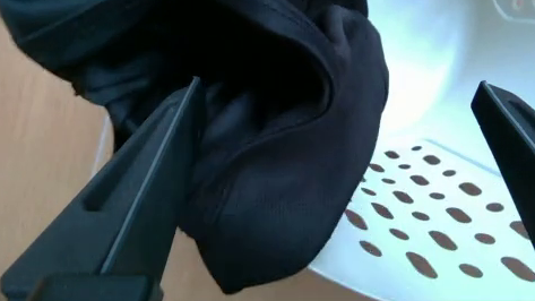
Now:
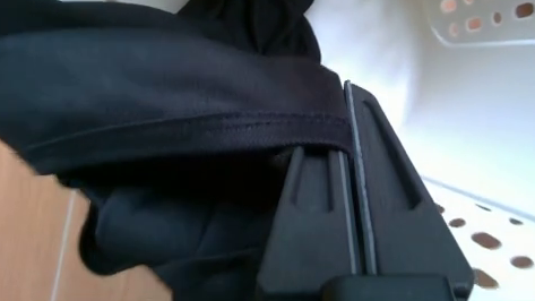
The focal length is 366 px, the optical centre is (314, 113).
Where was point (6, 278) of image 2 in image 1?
[40, 196]
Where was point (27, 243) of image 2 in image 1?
[60, 166]
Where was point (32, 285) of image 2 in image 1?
[63, 206]
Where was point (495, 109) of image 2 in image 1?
out of view
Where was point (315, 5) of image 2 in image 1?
out of view
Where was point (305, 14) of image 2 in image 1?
out of view
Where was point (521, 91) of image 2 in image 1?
out of view
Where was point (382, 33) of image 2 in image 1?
out of view
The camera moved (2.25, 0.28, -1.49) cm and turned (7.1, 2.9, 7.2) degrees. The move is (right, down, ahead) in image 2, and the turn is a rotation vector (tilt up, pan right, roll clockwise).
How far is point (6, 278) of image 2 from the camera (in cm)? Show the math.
In image 1: (40, 196)
Lens distortion: too large to triangulate
Estimated depth ≈ 43.3 cm
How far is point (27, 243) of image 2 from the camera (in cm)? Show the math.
In image 1: (60, 166)
Lens distortion: too large to triangulate
Estimated depth ≈ 43.7 cm
